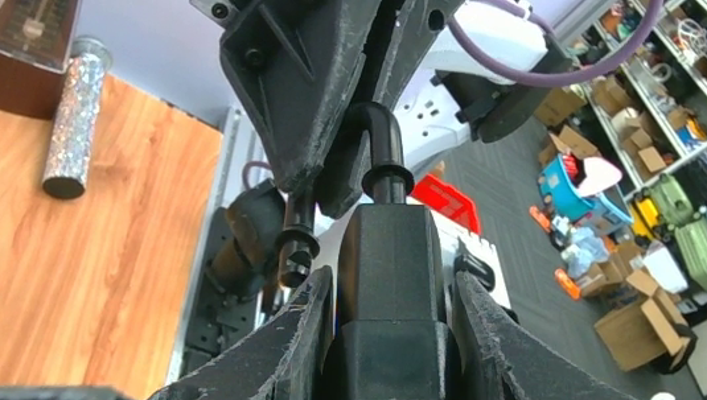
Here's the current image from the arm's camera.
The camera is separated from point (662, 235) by 3.86 metres.
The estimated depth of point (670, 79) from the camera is 4.51 metres.
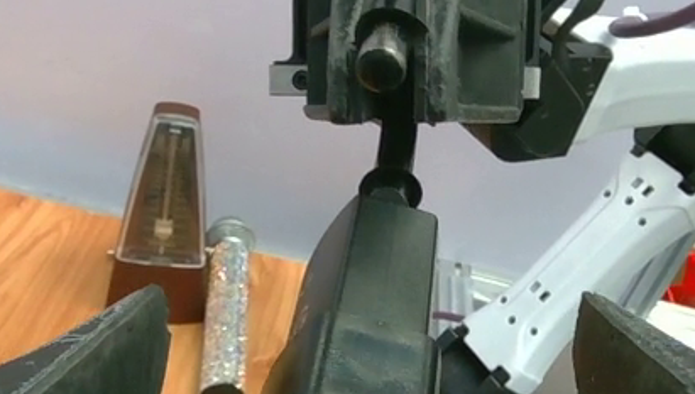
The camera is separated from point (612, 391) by 0.12 metres.
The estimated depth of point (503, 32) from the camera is 0.19 metres.
